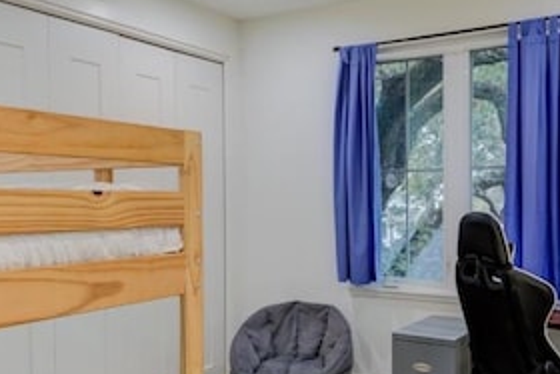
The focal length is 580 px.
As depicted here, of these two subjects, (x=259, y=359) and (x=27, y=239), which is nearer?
(x=27, y=239)

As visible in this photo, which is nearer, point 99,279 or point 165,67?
point 99,279

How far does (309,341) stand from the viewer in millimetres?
3876

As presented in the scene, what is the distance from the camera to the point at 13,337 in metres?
3.26

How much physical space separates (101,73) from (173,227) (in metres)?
2.56

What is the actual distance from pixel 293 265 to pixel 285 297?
0.25 meters

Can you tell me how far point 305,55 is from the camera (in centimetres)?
424

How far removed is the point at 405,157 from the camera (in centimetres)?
379

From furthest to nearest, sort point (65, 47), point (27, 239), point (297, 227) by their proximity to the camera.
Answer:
1. point (297, 227)
2. point (65, 47)
3. point (27, 239)

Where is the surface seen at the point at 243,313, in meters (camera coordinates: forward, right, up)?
(4.48, -0.26, -0.97)

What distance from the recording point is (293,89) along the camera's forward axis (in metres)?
4.31

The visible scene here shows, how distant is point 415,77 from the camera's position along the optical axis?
12.3ft

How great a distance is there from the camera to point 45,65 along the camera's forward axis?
3.44 metres

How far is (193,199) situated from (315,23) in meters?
3.07

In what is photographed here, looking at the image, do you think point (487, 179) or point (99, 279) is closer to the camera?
point (99, 279)

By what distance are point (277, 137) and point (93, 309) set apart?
327 cm

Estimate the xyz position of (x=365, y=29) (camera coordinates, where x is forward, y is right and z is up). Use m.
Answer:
(3.94, 0.60, 1.06)

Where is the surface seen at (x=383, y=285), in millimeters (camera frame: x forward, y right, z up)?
(3830, 709, -666)

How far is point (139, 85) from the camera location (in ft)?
12.8

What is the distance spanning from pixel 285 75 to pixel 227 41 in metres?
0.50

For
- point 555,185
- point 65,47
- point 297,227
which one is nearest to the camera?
point 555,185

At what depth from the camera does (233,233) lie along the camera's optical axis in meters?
4.46

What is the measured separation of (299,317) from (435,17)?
219 cm
